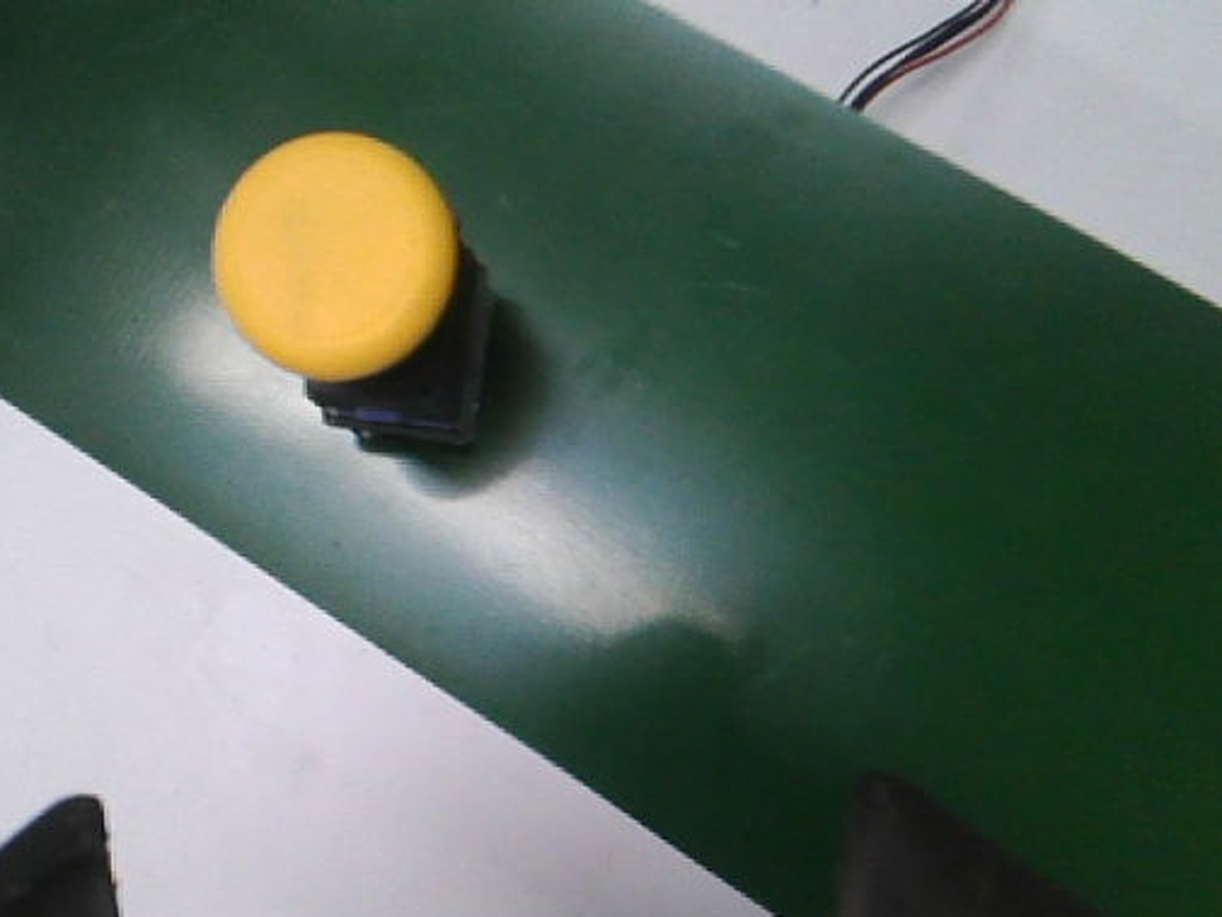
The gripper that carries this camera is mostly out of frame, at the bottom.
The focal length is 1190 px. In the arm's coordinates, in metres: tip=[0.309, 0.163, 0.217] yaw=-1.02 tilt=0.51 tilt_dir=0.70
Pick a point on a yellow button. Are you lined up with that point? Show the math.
Yellow button: pixel (337, 235)
Going straight down, the gripper lands at: (562, 782)
Error right in the picture ~ -0.027 m
Error up in the picture ~ 0.089 m
Picture right, in the arm's axes = (cos(yaw), sin(yaw)) = (cos(-1.02), sin(-1.02)) = (0.523, -0.852)
Picture up, in the arm's axes = (-sin(yaw), cos(yaw)) = (0.852, 0.523)
Move = error right * picture right + error up * picture up = -0.027 * (0.523, -0.852) + 0.089 * (0.852, 0.523) = (0.062, 0.070) m
New position = tip + move = (0.309, 0.163) + (0.062, 0.070) = (0.371, 0.233) m
Distance to move = sqrt(0.062**2 + 0.070**2) = 0.094 m
Lined up (within 0.02 m)? 0.094 >= 0.02, so no
